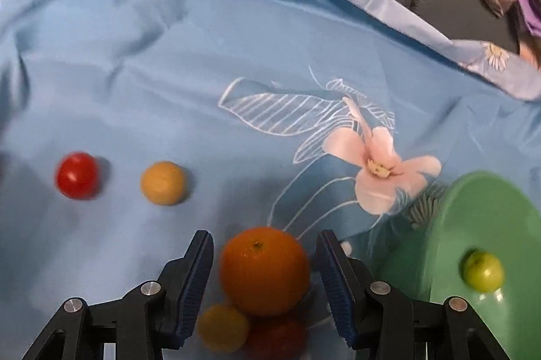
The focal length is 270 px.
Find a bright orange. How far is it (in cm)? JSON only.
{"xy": [265, 271], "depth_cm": 11.3}
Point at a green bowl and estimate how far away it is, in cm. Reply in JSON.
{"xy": [484, 213], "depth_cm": 15.3}
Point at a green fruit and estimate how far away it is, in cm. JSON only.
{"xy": [482, 271], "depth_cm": 15.4}
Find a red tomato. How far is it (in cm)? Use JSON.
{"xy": [79, 173], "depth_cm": 13.0}
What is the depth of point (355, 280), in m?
0.08
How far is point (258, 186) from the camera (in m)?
0.17
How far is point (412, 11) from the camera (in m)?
0.37
